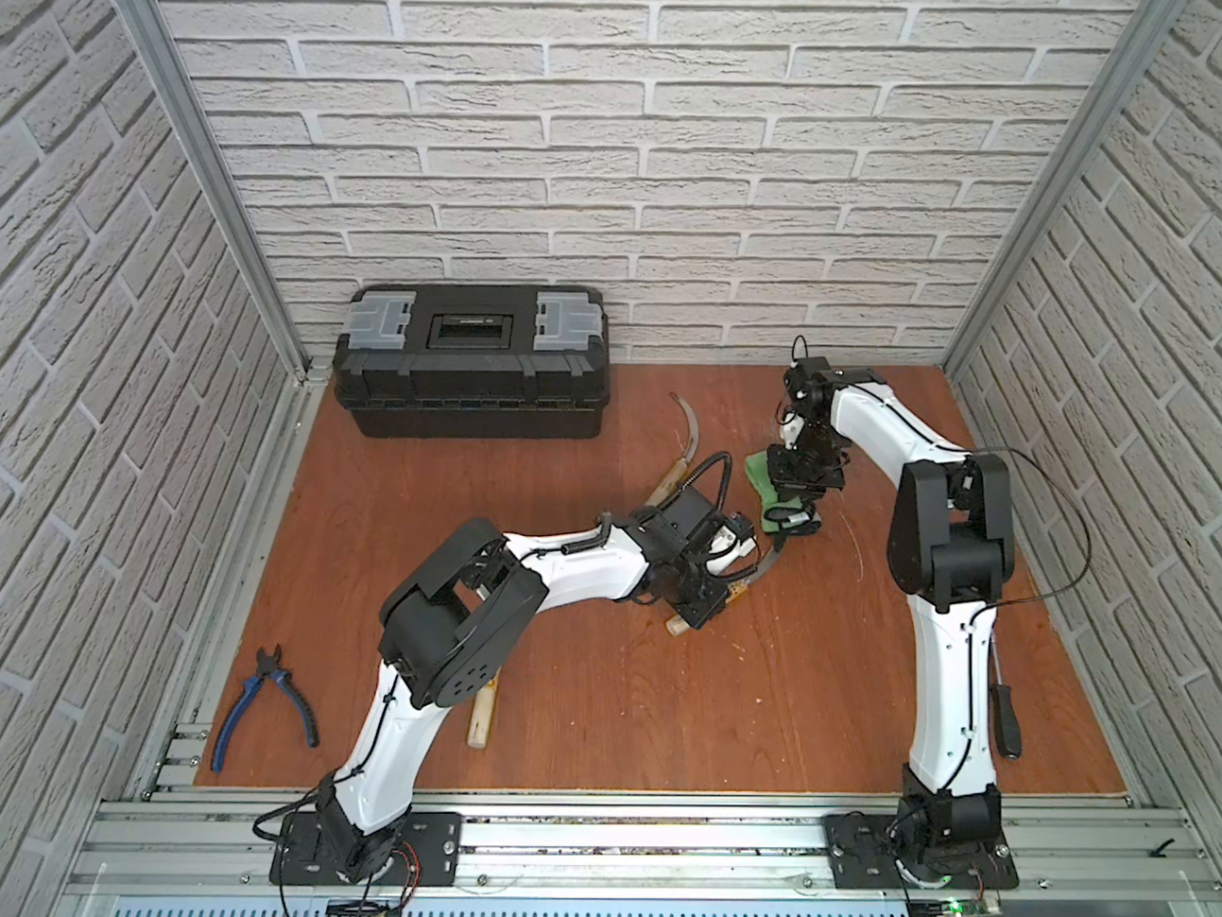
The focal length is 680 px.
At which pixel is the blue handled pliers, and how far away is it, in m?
(269, 666), 0.876 m
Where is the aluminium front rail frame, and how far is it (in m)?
(748, 853), 0.772 m
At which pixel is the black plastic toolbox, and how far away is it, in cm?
(413, 359), 99.7 cm
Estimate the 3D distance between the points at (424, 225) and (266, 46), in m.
0.298
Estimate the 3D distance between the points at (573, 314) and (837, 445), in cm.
43.7
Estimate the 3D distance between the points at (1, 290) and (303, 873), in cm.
65.7
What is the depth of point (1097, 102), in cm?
88.0
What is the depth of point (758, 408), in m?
1.175
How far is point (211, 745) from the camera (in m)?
0.823
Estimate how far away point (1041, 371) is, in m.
1.029
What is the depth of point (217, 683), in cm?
89.4
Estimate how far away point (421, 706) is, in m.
0.532
